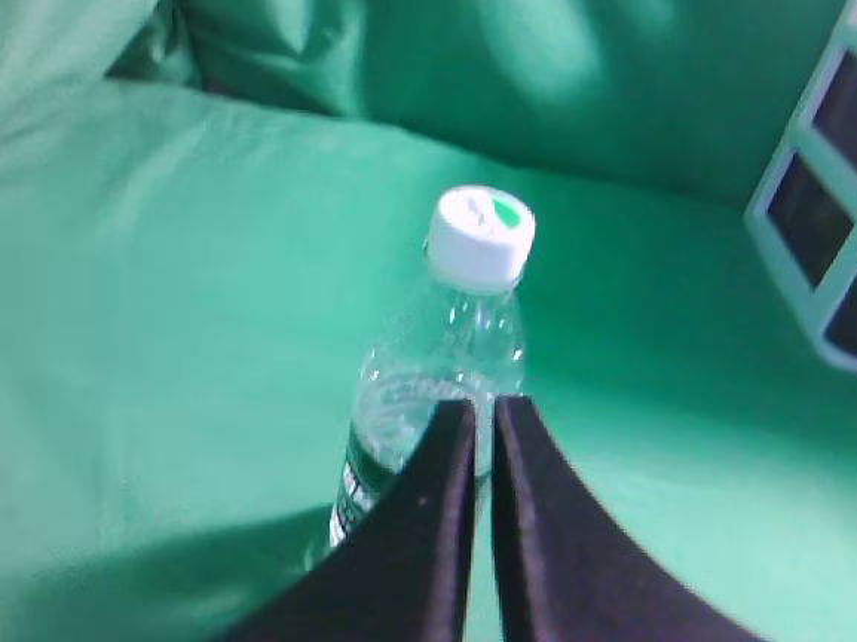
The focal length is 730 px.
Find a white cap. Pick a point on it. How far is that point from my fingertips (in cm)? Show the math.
Where the fingertips would meet: at (489, 453), depth ≈ 12.0 cm
White cap: at (481, 238), depth ≈ 21.8 cm
Forward = object depth − fingertip depth = 21.8 − 12.0 = 9.8 cm
Right of the fingertips ≈ 0.0 cm
Down from the fingertips ≈ -3.8 cm
Straight-line distance = √(forward² + right² + down²) = √(9.8² + 0.0² + (-3.8)²) = 10.5 cm
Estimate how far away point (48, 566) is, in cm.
28.8
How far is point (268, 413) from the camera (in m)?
0.380
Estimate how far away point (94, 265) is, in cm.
45.1
